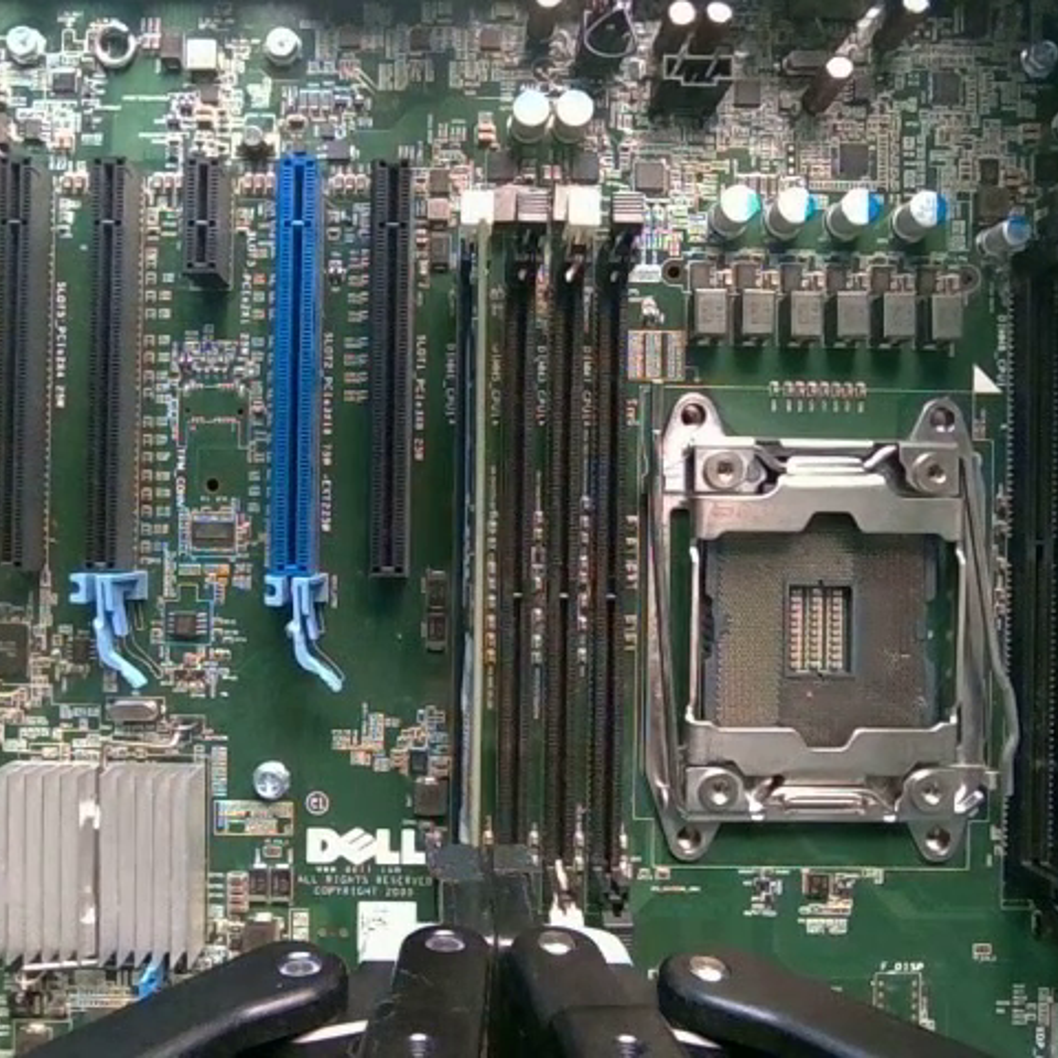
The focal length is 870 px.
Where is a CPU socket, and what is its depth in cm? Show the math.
Location: (823, 671)
Edge pixels: (827, 822), (831, 441)
Apparent size = √((831 − 827)² + (822 − 441)²) = 381 px
Actual size ≈ 8.4 cm
Distance = focal length × actual size ÷ apparent size = 870 × 8.4 ÷ 381 = 19.2 cm
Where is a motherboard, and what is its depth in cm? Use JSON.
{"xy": [362, 439], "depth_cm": 19.6}
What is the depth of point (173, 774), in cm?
18.9
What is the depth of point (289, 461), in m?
0.19
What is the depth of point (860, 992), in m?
0.20
